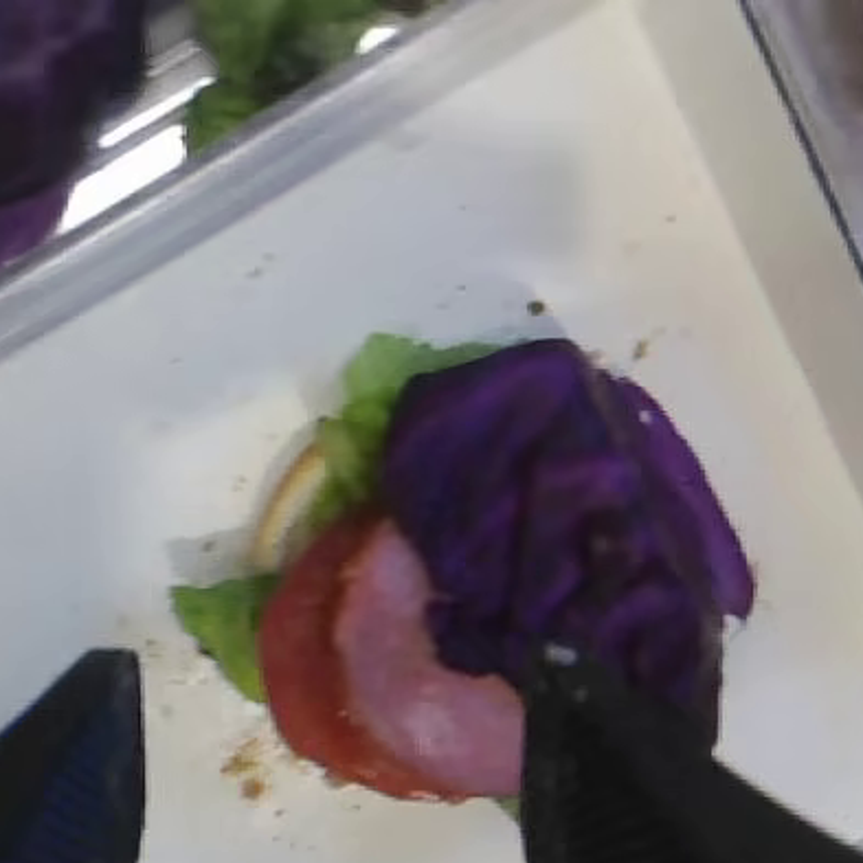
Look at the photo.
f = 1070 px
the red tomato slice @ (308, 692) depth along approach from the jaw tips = 78 millimetres
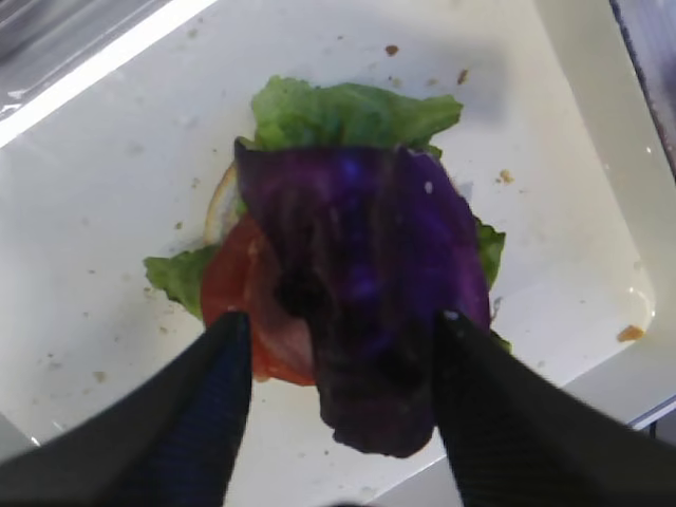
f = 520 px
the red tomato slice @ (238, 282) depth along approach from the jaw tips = 28 millimetres
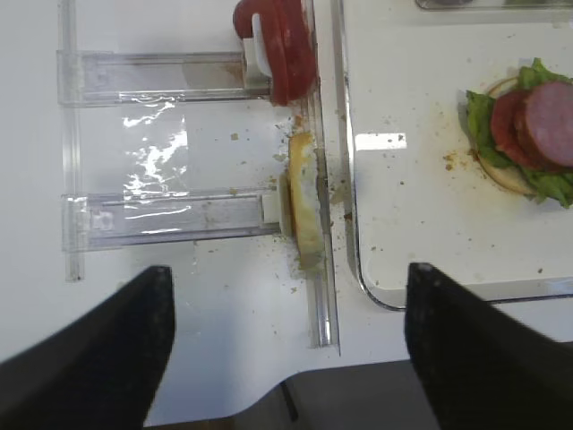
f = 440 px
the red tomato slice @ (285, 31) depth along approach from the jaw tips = 193 millimetres
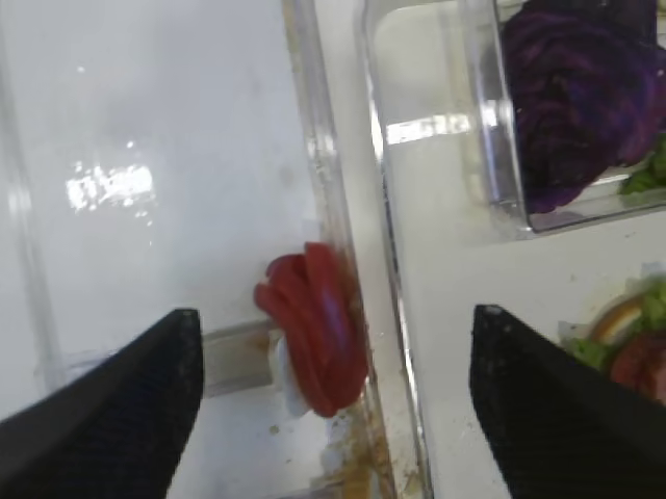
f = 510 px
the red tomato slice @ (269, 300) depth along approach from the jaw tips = 118 millimetres
